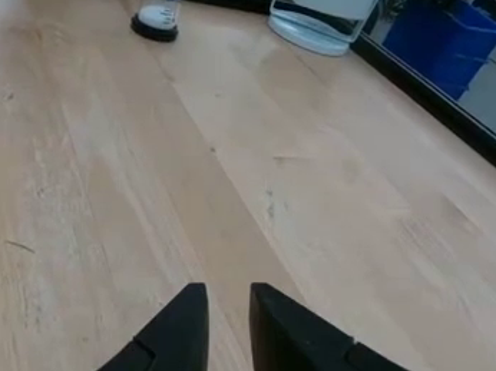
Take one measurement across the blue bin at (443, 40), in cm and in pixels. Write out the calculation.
Real size ≈ 59.0 cm
Edges: (406, 8), (482, 65)
Size in the image = √((482 - 406)² + (65 - 8)²) = 95 px
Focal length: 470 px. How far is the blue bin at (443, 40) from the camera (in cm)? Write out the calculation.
Distance = focal length · real size / size in the image = 470 · 59.0 / 95 = 291.9 cm
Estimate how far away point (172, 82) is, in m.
0.38
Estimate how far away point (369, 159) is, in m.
0.38
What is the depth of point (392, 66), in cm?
54.5
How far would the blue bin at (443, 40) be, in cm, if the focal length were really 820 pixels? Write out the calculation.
Distance = focal length · real size / size in the image = 820 · 59.0 / 95 = 509.3 cm
